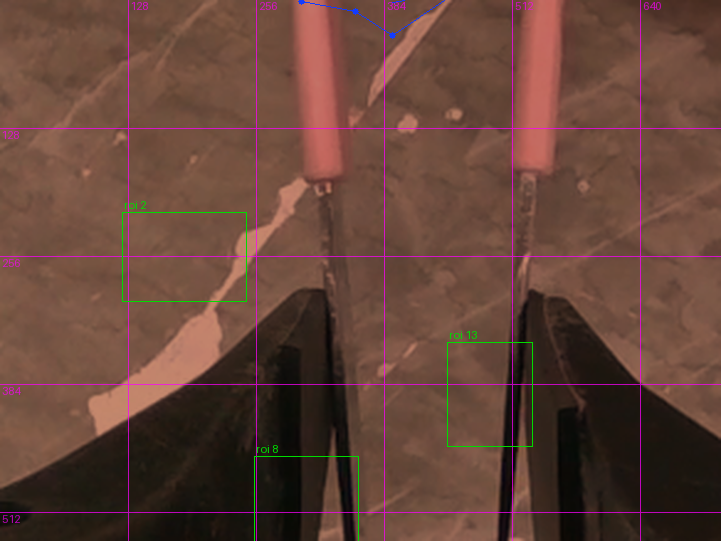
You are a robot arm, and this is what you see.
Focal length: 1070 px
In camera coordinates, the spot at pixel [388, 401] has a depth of twenty-two centimetres.
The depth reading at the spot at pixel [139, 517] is seven centimetres.
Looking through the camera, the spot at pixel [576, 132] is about twenty centimetres away.
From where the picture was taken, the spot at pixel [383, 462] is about twenty-two centimetres away.
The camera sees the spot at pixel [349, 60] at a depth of nineteen centimetres.
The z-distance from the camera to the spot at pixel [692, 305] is twenty-one centimetres.
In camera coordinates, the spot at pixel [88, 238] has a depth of twenty-one centimetres.
